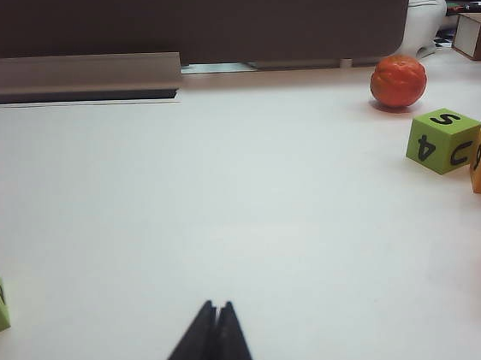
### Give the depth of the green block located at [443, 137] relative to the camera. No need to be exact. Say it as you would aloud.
Sixteen inches.

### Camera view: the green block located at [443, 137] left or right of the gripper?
Right.

